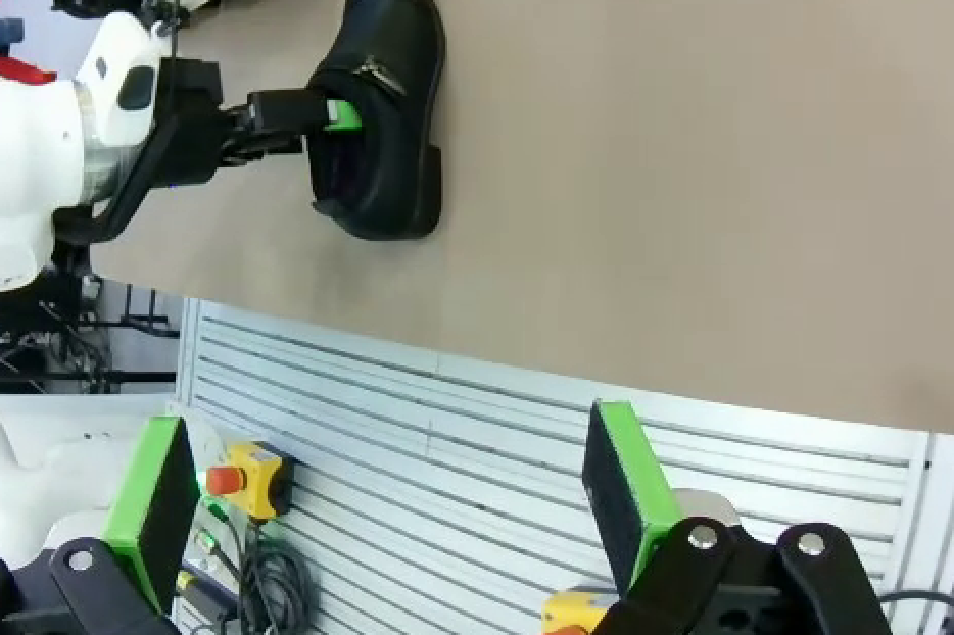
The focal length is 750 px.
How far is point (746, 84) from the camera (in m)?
0.434
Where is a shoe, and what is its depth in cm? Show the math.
Location: (374, 178)
Edges: (320, 90), (435, 93)
Apparent size = √((435 - 320)² + (93 - 90)²) = 115 px
Physical size ≈ 9.1 cm
Depth = focal length · physical size / apparent size = 750 · 9.1 / 115 = 59.3 cm
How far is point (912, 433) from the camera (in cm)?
43.2
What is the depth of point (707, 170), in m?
0.448
